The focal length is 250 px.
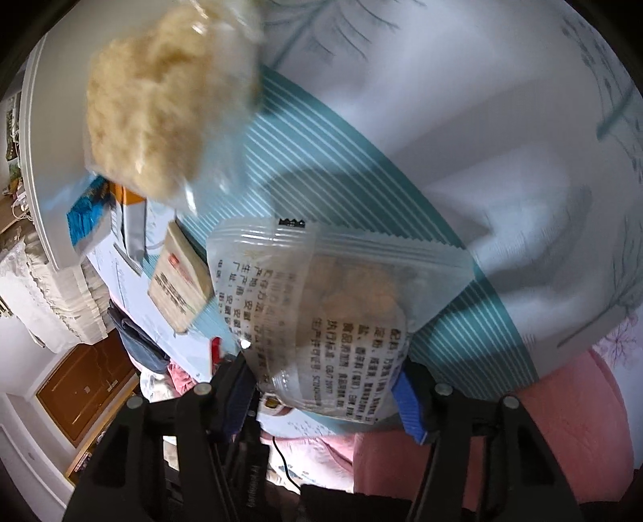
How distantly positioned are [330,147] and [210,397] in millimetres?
109

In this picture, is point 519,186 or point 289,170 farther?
point 289,170

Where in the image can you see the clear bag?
(322,321)

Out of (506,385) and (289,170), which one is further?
(506,385)

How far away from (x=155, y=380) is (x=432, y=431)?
137.1cm

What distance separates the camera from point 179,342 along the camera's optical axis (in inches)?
11.61

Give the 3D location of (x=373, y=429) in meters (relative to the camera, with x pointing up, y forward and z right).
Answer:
(-0.164, 0.222, 0.054)

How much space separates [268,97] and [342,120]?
0.04 m

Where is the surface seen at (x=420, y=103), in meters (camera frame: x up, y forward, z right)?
(0.066, 0.071, 0.037)

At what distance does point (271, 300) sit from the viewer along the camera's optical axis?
0.09 metres

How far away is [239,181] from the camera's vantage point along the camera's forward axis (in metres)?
0.12

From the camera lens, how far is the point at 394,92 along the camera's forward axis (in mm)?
72

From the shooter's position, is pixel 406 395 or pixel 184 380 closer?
pixel 406 395

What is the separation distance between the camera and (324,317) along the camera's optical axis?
82mm

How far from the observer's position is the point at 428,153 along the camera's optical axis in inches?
3.21

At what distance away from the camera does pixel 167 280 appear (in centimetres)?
18.1

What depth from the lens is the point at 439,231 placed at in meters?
0.10

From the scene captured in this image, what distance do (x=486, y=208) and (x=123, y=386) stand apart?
3508mm
